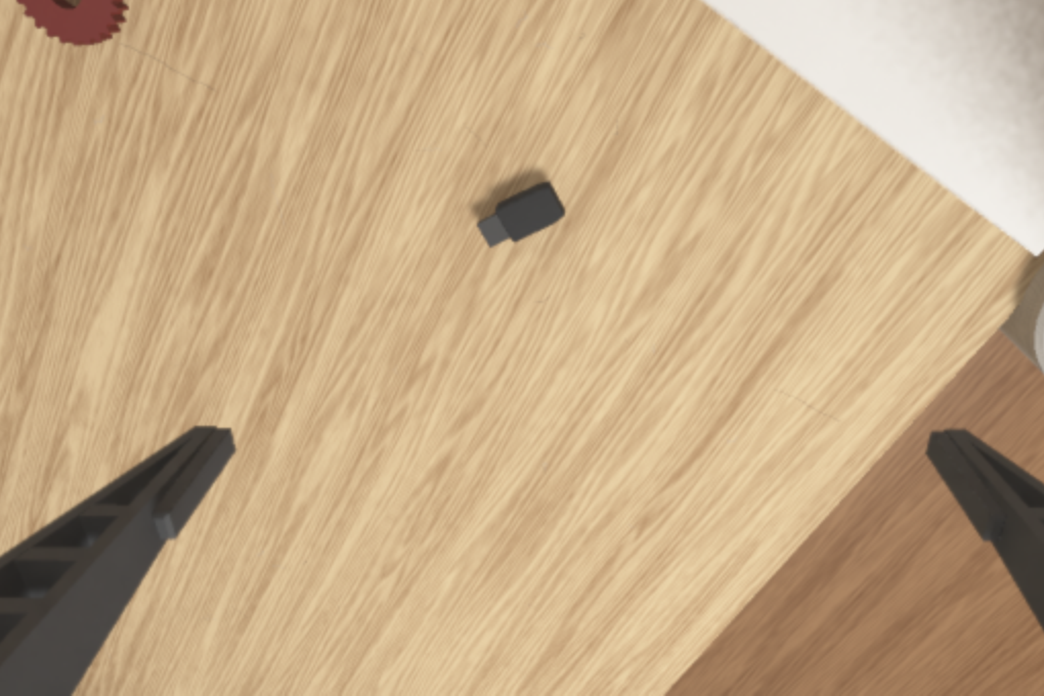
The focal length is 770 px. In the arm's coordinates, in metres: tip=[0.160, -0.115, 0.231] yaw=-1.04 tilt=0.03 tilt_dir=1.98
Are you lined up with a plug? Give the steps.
Plug: pixel (523, 215)
Spot straight below the gripper: (603, 108)
Offset right in the image ≈ -0.037 m
Offset up in the image ≈ -0.048 m
Image right, in the arm's axes = (cos(yaw), sin(yaw)) = (cos(-1.04), sin(-1.04)) = (0.506, -0.862)
Image up, in the arm's axes = (-sin(yaw), cos(yaw)) = (0.862, 0.506)
Move = offset right * image right + offset up * image up = -0.037 * (0.506, -0.862) + (-0.048) * (0.862, 0.506) = (-0.060, 0.008) m
Target = tip + move = (0.160, -0.115) + (-0.060, 0.008) = (0.100, -0.107) m
Distance to move = sqrt((-0.060)^2 + 0.008^2) = 0.061 m
Lined up (within 0.02 m)? 0.061 >= 0.02, so no
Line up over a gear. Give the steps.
Gear: pixel (66, 17)
Spot straight below the gripper: (603, 108)
Offset right in the image ≈ -0.230 m
Offset up in the image ≈ 0.035 m
Image right, in the arm's axes = (cos(yaw), sin(yaw)) = (cos(-1.04), sin(-1.04)) = (0.506, -0.862)
Image up, in the arm's axes = (-sin(yaw), cos(yaw)) = (0.862, 0.506)
Move = offset right * image right + offset up * image up = -0.230 * (0.506, -0.862) + 0.035 * (0.862, 0.506) = (-0.086, 0.216) m
Target = tip + move = (0.160, -0.115) + (-0.086, 0.216) = (0.074, 0.101) m
Distance to move = sqrt((-0.086)^2 + 0.216^2) = 0.232 m
Lined up before moving (within 0.02 m)? 0.232 >= 0.02, so no
